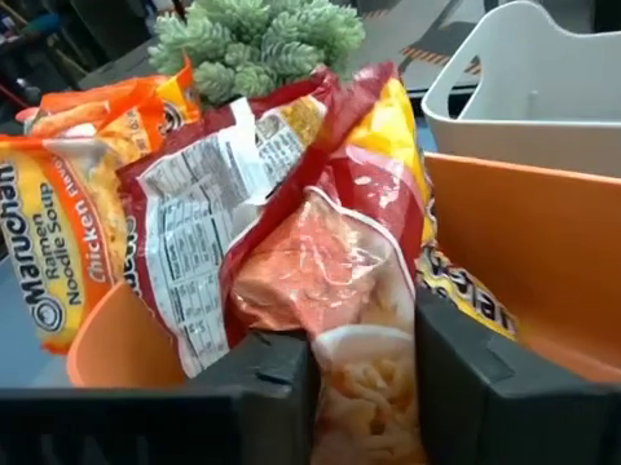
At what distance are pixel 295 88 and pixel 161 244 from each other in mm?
86

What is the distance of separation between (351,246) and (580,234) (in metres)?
0.10

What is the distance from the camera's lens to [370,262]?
0.268 feet

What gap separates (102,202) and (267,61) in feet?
0.41

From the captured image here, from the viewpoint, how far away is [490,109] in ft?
0.86

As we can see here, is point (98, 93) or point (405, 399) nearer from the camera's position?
point (405, 399)

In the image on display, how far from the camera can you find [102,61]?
4474 millimetres

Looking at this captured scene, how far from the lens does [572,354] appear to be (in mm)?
164

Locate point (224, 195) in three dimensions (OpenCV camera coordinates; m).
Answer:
(-0.034, -0.015, 0.170)

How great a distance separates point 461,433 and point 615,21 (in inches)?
100.36

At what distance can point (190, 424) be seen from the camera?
1.39 inches

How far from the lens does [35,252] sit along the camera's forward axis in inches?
9.16

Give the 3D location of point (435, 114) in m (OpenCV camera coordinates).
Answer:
(0.061, -0.057, 0.201)

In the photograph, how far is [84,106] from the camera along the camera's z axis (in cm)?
23.3

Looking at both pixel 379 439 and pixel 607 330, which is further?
pixel 607 330

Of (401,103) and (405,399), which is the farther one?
(401,103)

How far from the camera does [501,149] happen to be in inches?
6.64

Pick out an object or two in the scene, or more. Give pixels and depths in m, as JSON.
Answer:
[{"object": "glossy red noodle packet", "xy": [351, 291], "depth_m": 0.078}, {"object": "orange tray", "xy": [590, 270], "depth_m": 0.145}]
